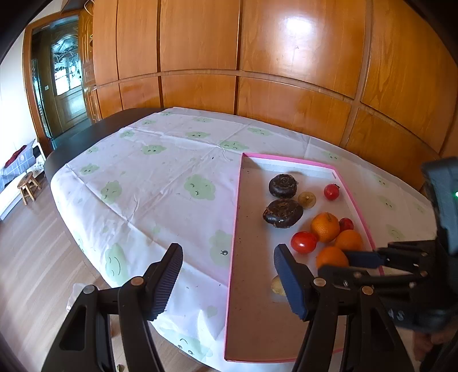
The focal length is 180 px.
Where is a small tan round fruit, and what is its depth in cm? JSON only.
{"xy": [307, 199], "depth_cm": 23.6}
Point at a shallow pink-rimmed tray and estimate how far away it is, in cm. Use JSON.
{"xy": [263, 330], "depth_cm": 13.2}
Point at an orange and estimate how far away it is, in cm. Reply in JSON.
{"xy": [325, 226], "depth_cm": 18.8}
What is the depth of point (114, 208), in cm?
23.8
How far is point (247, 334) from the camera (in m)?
0.129
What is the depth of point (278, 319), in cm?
14.0
